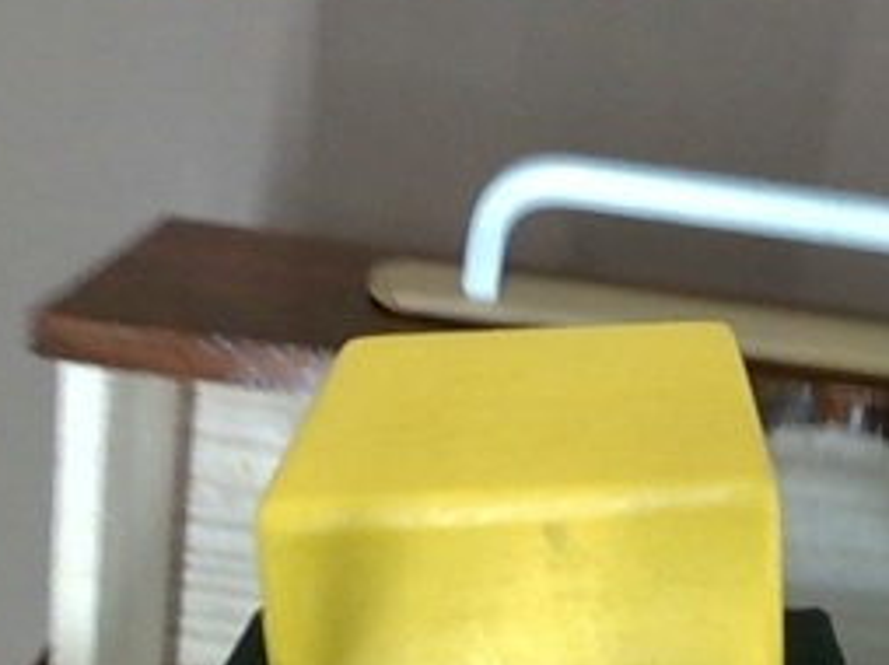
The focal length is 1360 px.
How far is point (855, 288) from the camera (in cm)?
44.1
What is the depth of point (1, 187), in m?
0.43
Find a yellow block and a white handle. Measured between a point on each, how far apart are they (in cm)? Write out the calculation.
Yellow block: pixel (519, 523), depth ≈ 12.2 cm
White handle: pixel (547, 180), depth ≈ 28.2 cm
Offset across the image ≈ 3.1 cm
Depth offset = 28.2 − 12.2 = 16.0 cm
Total distance = √(offset across the image² + depth offset²) = √(3.1² + 16.0²) = 16.3 cm
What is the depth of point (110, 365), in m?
0.25
